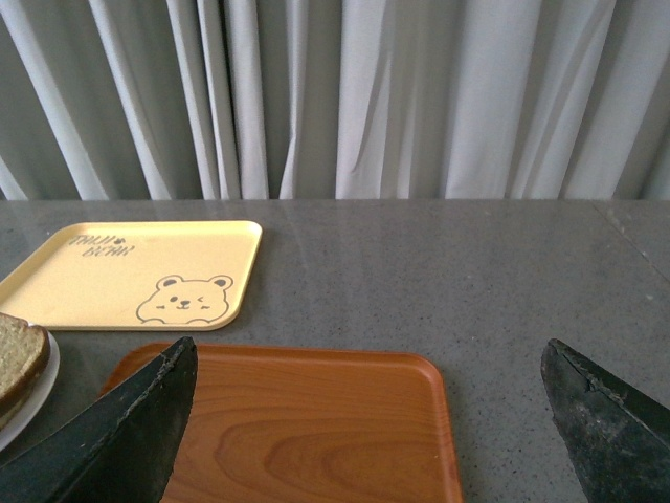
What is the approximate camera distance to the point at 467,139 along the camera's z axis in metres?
0.622

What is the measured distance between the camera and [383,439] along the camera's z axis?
33.6 cm

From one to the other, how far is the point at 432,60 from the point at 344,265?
314 mm

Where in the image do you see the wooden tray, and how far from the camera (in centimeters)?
[305, 429], 34.6 centimeters

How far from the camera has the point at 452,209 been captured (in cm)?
67.0

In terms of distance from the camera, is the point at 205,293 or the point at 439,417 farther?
the point at 205,293

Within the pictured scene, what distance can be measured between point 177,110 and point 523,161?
1.786 feet

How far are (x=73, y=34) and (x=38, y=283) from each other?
0.364m

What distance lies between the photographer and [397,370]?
0.395 m

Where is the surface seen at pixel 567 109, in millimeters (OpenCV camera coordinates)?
(326, -206, 578)

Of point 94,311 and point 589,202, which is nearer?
point 94,311

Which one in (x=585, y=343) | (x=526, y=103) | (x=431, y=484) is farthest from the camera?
(x=526, y=103)

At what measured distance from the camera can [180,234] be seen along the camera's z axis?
62.2 cm

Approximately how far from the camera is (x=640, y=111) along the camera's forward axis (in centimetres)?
57.6

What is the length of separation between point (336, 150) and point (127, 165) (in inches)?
14.38

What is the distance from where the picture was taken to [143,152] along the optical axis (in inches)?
26.19

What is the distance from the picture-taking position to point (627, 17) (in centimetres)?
52.6

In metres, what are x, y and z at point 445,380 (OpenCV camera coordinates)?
(0.102, 0.115, 0.386)
